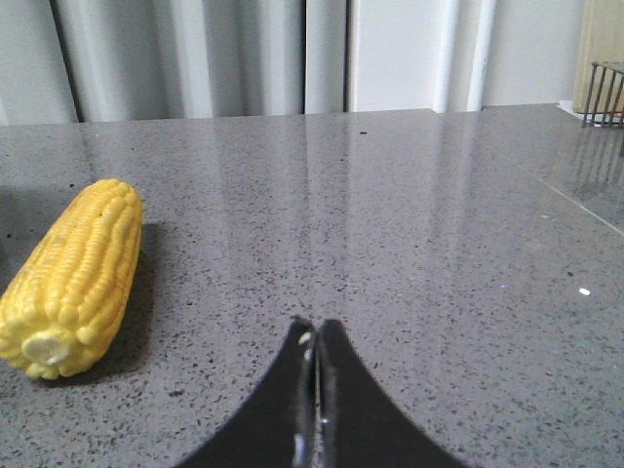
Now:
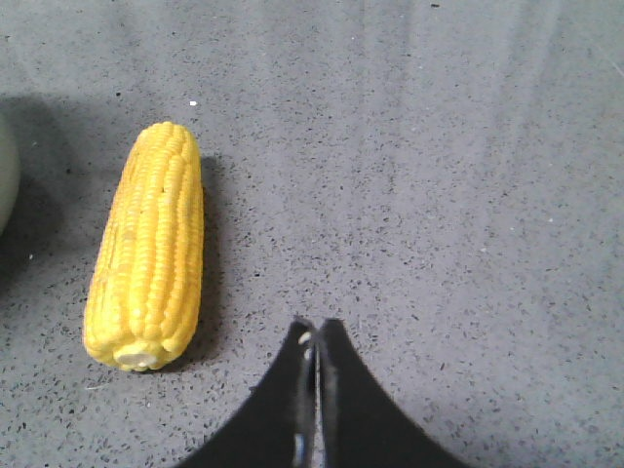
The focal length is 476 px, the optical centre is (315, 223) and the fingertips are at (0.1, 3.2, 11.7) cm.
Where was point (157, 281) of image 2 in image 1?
[81, 271]
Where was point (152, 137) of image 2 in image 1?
[97, 186]
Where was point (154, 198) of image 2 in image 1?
[90, 218]
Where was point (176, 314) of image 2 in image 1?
[97, 302]
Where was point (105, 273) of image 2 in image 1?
[28, 268]
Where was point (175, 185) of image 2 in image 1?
[114, 213]
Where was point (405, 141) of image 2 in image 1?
[338, 210]
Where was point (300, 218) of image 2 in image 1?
[238, 262]
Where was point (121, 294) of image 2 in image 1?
[41, 279]
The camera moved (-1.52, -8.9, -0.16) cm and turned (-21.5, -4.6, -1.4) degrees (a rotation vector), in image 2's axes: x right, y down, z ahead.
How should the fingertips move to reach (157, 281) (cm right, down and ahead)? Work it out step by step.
Same point in image 1: (81, 271)
Lens distortion: small
Corrected for the turn = (81, 271) rotated by (21.5, 4.6, 1.4) degrees = (121, 85)
Shift in y = 85 - 281 = -196 px
Pixels from centre = 85 - 223 = -138 px
Depth = (focal length * move down - pixels from centre * move ahead) / shift = (476 * (-8.9) - (-138) * (-0.16)) / (-196) = (-4236.4 - 22.08) / (-196) = -4258.48 / (-196) = 21.7 cm
Right of the camera = (x - centre x) * depth / focal length = (157 - 315) * 21.7 / 476 = -7.2 cm
Down from the camera = (y - centre y) * depth / focal length = (281 - 223) * 21.7 / 476 = 2.6 cm
From the fingertips = (right, down, depth) - fingertips = (-7.2, 2.6, 21.7) - (0.1, 3.2, 11.7) = (-7.3, -0.6, 10.0) cm
Between the fingers? no
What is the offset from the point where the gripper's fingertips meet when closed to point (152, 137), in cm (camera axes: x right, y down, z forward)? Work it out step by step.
Same point in image 1: (97, 186)
Lens distortion: small
Corrected for the turn = (97, 186) rotated by (21.5, 4.6, 1.4) degrees = (125, -9)
Shift in y = -9 - 137 = -146 px
Pixels from centre = -9 - 223 = -232 px
Depth = (focal length * move down - pixels from centre * move ahead) / shift = (476 * (-8.9) - (-232) * (-0.16)) / (-146) = (-4236.4 - 37.12) / (-146) = -4273.52 / (-146) = 29.3 cm
Right of the camera = (x - centre x) * depth / focal length = (152 - 315) * 29.3 / 476 = -10.0 cm
Down from the camera = (y - centre y) * depth / focal length = (137 - 223) * 29.3 / 476 = -5.3 cm
From the fingertips = (right, down, depth) - fingertips = (-10.0, -5.3, 29.3) - (0.1, 3.2, 11.7) = (-10.1, -8.5, 17.6) cm
Between the fingers? no
